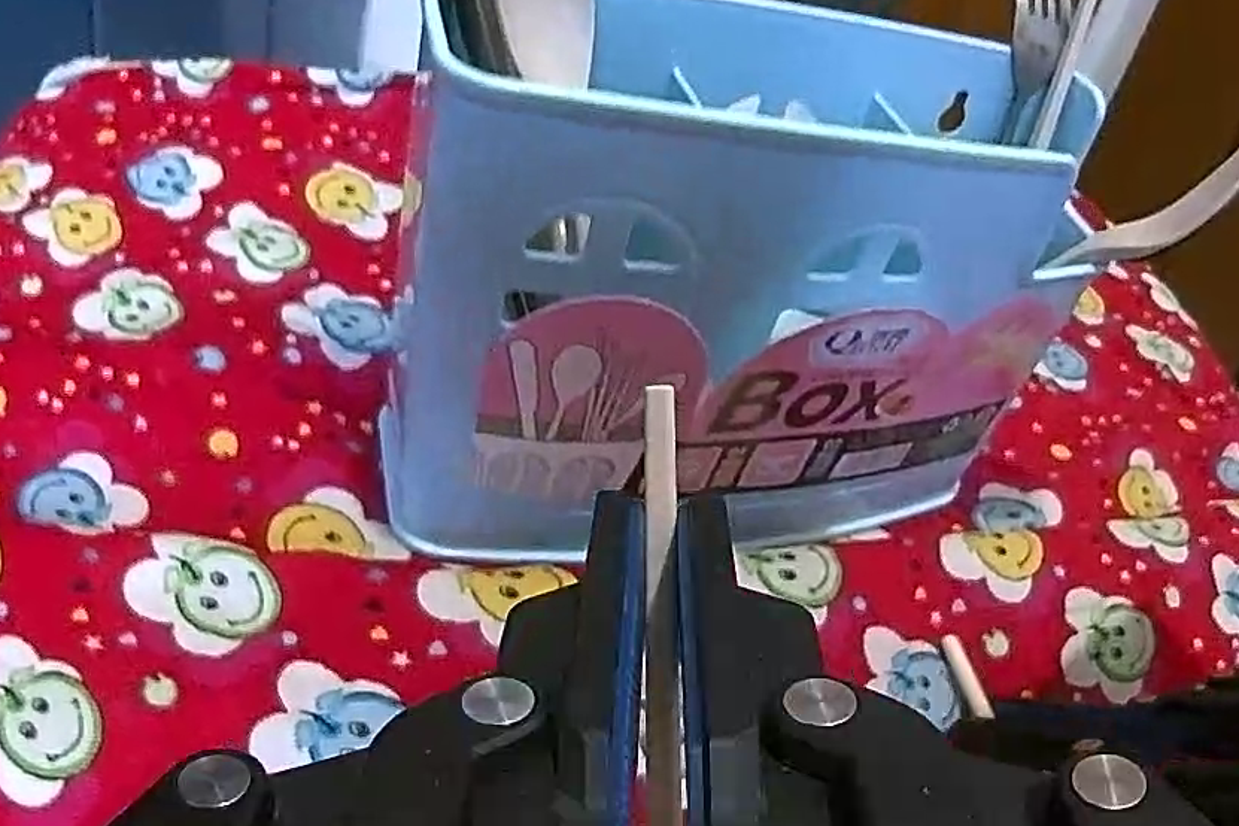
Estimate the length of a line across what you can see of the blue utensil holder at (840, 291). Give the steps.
Physical span ≈ 12.7 cm
Edge pixels: (726, 489), (773, 2)
Apparent span = sqrt((773 - 726)^2 + (489 - 2)^2) = 489 px
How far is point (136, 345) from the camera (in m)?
0.253
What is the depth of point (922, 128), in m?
0.262
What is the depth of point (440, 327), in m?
0.191
